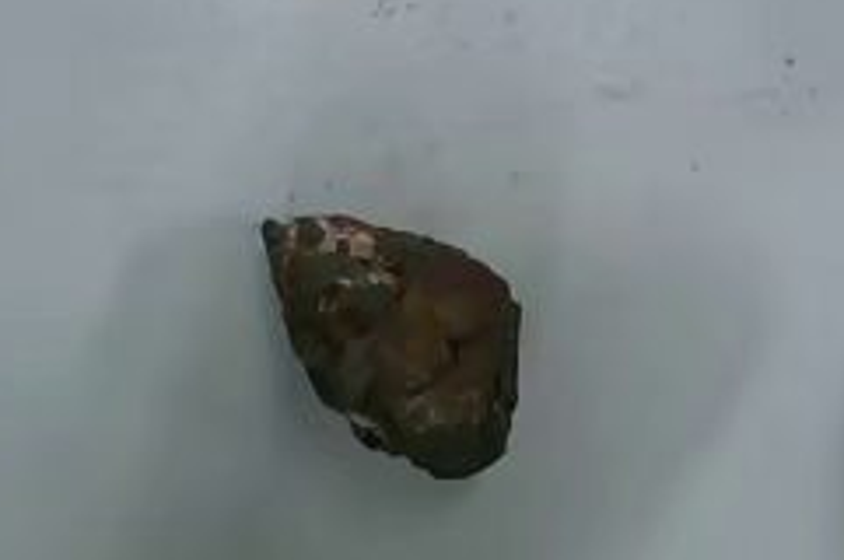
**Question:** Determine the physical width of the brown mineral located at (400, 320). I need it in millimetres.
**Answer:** Approximately 19 millimetres

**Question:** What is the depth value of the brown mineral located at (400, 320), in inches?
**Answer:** Approximately 4.2 inches

